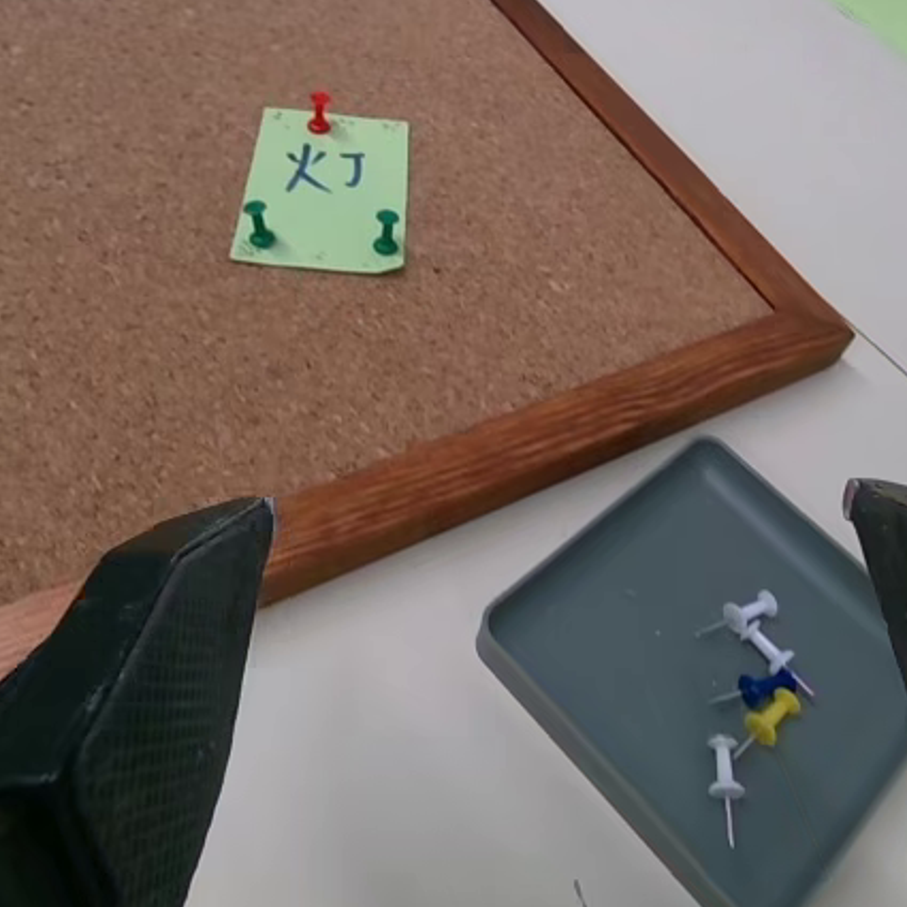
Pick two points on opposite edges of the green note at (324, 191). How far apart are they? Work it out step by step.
Actual span ≈ 4.9 cm
Edges: (248, 184), (406, 200)
Span in pixels = √((406 - 248)² + (200 - 184)²) = 159 px
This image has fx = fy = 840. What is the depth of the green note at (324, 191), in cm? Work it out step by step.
Depth = focal length · actual span / span in pixels = 840 · 4.9 / 159 = 25.9 cm
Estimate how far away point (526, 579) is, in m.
0.199
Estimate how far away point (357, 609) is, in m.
0.197
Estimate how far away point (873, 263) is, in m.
0.301
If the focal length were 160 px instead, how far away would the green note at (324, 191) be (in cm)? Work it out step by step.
Depth = focal length · actual span / span in pixels = 160 · 4.9 / 159 = 4.9 cm
